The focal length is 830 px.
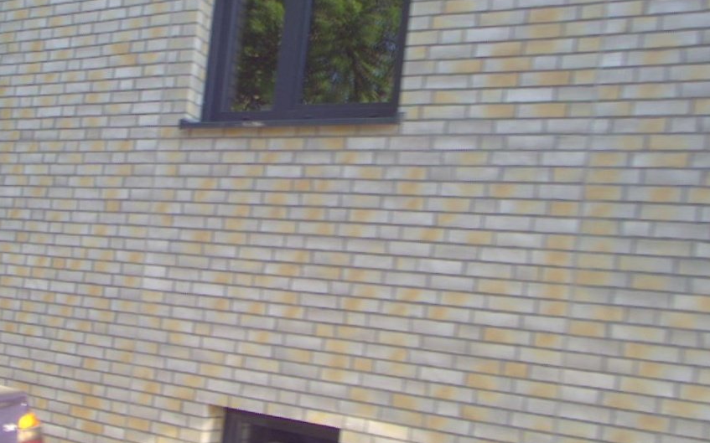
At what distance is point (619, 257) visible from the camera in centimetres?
431

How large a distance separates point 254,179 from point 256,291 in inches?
25.7

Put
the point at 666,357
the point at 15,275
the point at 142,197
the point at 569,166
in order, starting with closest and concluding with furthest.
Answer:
the point at 666,357 < the point at 569,166 < the point at 142,197 < the point at 15,275

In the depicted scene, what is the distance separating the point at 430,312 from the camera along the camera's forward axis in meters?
4.56

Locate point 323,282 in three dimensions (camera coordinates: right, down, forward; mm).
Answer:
(-189, 338, 4806)

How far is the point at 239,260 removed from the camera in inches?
197

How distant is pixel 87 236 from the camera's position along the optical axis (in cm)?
545

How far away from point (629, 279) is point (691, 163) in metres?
0.57

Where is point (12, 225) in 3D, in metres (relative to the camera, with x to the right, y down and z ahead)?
(-2.50, 0.00, 5.78)

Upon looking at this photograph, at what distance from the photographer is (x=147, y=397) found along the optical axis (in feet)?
16.7

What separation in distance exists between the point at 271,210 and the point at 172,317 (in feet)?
3.01

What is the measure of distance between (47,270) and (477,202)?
9.74ft

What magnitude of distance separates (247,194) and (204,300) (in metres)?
0.67

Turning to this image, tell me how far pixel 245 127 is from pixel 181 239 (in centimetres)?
78

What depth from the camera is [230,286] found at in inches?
197

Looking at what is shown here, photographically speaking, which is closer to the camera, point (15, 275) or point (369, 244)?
point (369, 244)

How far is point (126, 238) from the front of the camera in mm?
5348

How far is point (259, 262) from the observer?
16.3ft

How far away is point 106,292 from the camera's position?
535 centimetres

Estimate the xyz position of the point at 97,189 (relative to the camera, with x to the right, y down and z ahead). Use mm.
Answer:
(-1738, -224, 5480)

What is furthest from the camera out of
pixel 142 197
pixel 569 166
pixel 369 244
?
pixel 142 197

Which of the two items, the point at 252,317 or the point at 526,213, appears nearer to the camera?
the point at 526,213

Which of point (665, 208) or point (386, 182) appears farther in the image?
point (386, 182)
